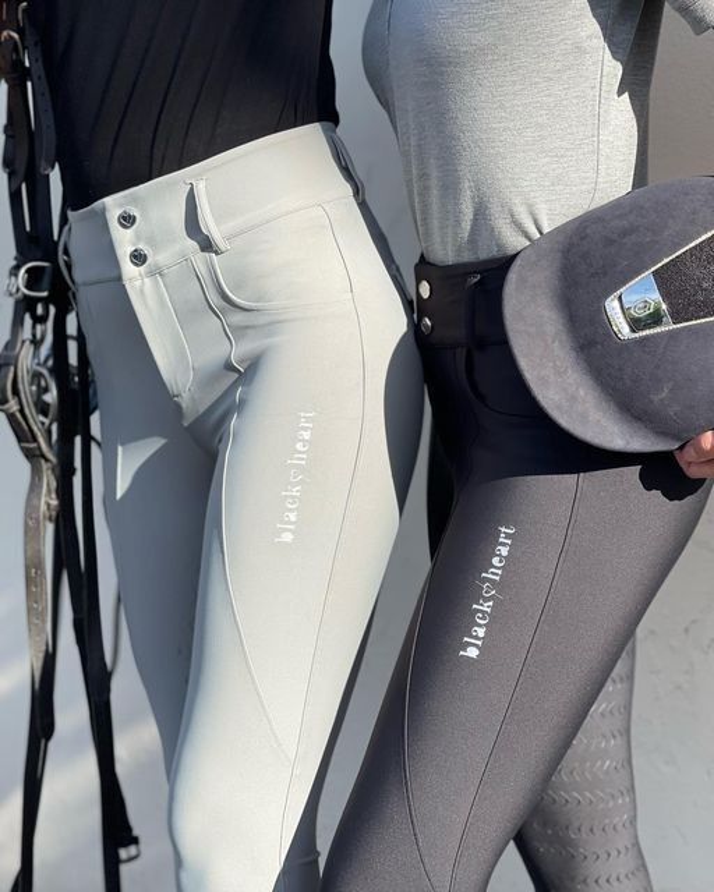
Give me the range from the camera to the belt loop near column 207, row 216.
=> The camera sees the belt loop near column 207, row 216 at a depth of 1.72 metres.
What's the camera's distance to the point at column 318, row 73?
=> The point at column 318, row 73 lies at roughly 1.81 metres from the camera.
What is the depth value of the waistband of light grey breeches?
=> The camera is separated from the waistband of light grey breeches by 1.73 metres.
